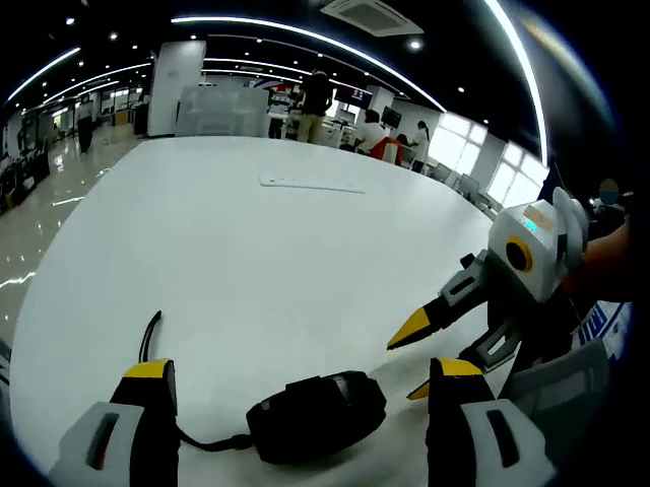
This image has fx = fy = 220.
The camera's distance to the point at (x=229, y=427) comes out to 0.124m.
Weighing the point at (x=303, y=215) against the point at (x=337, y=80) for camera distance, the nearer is the point at (x=303, y=215).
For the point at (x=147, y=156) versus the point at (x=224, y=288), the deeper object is the point at (x=147, y=156).
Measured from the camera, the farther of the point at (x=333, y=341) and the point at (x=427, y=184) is the point at (x=427, y=184).
